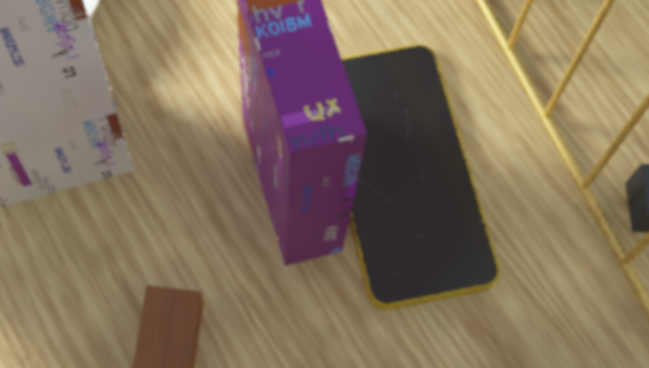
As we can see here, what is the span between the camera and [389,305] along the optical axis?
603 millimetres

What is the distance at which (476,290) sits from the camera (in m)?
0.612

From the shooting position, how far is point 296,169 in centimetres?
48.5

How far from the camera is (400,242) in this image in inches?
24.29

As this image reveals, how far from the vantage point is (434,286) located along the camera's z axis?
0.608 meters

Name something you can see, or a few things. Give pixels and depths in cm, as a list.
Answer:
- block [167, 341]: 57.1 cm

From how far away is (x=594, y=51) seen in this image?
680 mm

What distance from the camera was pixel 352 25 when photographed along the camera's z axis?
679mm

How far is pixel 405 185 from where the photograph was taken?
24.81 inches
